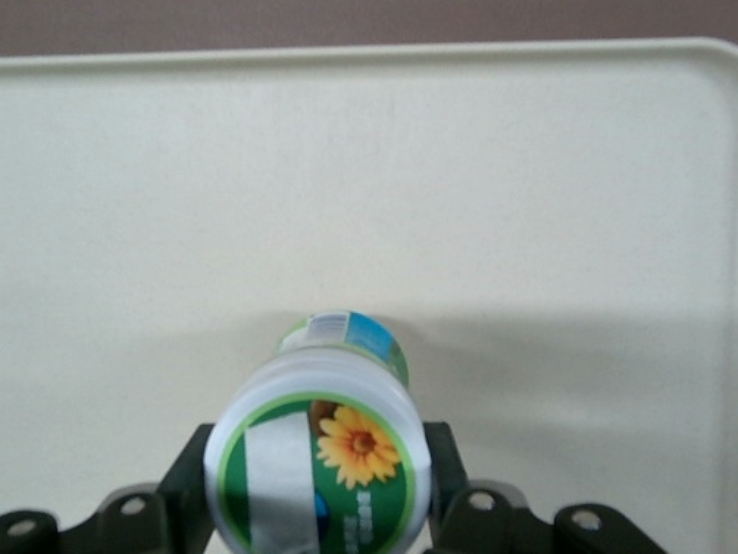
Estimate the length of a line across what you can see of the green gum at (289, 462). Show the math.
Real size ~ 5.1 cm
Endpoints: (205, 485), (422, 427)
Size in pixels = sqrt((422 - 205)**2 + (485 - 427)**2) = 225 px
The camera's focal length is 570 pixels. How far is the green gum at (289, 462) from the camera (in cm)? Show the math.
Depth = focal length * real size / size in pixels = 570 * 5.1 / 225 = 12.9 cm
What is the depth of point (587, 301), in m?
0.234
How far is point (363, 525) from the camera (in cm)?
12.9
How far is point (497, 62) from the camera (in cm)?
23.0
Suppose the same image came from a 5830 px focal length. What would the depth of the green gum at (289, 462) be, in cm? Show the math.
Depth = focal length * real size / size in pixels = 5830 * 5.1 / 225 = 132.1 cm
